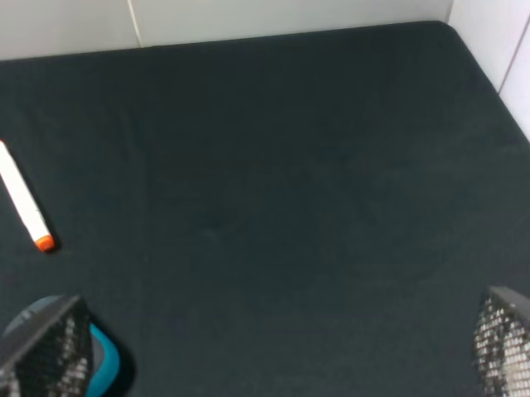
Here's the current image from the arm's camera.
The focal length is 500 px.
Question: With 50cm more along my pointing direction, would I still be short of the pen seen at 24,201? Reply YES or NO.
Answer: NO

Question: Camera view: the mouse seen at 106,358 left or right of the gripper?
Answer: left

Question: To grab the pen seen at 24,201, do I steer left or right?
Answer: left

